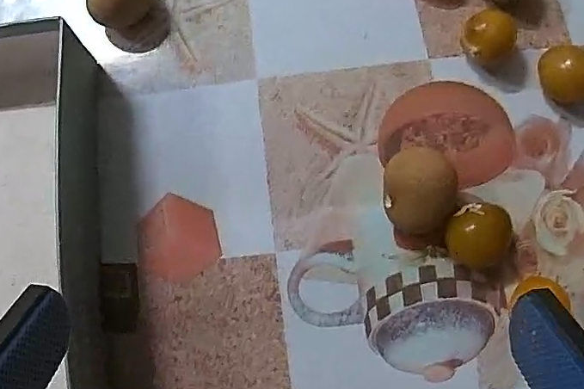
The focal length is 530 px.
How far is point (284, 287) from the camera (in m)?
0.18
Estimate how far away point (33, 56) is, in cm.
18.8
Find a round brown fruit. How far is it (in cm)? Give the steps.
Location: (417, 180)
Endpoints: (420, 146), (420, 235)
Size in the image = 235 − 146 = 89 px
True size ≈ 2.9 cm
Depth = focal length × true size ÷ size in the image = 530 × 2.9 ÷ 89 = 17.3 cm
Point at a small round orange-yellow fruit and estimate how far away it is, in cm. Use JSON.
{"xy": [565, 67], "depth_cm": 17.9}
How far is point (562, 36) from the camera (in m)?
0.20
